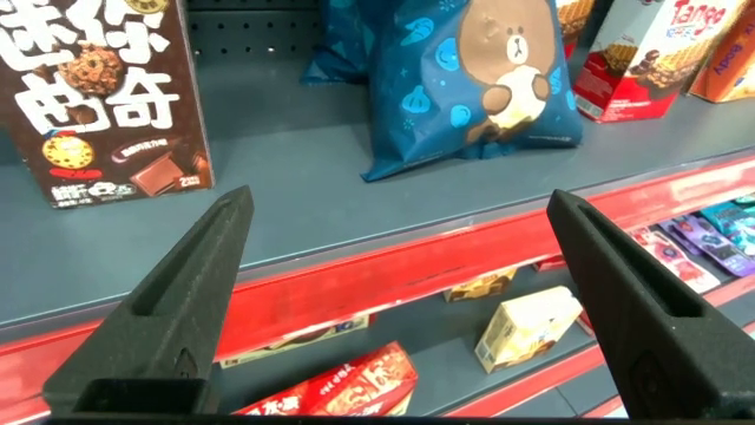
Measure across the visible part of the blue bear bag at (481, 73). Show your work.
Real size: about 14.5 cm
Endpoints: (370, 93), (564, 59)
Apparent size = sqrt((564 - 370)^2 + (93 - 59)^2) = 197 px
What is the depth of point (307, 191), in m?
0.262
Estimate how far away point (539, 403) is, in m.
0.687
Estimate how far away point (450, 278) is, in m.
0.257
